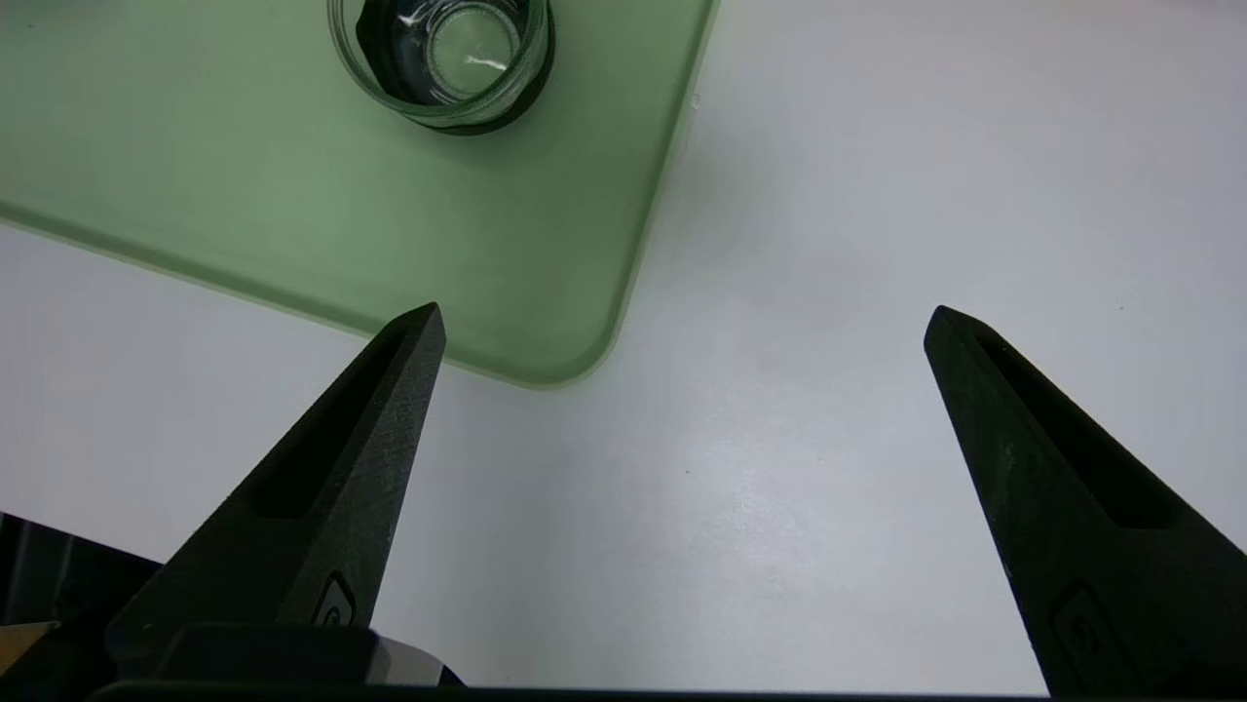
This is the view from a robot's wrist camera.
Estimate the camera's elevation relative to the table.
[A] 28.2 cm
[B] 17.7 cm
[A] 28.2 cm

